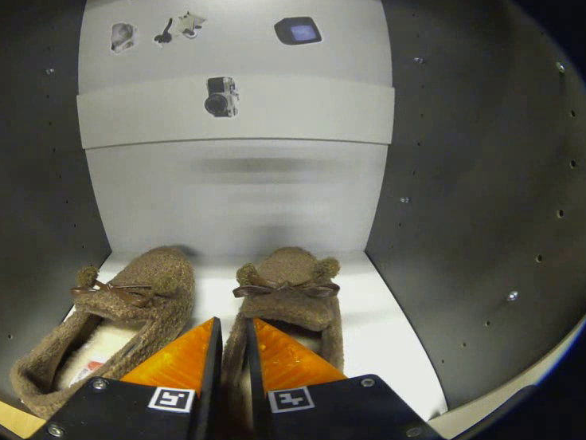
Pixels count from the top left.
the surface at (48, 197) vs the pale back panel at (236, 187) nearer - the surface at (48, 197)
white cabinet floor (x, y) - (387, 331)
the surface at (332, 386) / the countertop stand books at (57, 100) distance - not in frame
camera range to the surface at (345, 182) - 0.289 m
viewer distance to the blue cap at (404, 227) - not in frame
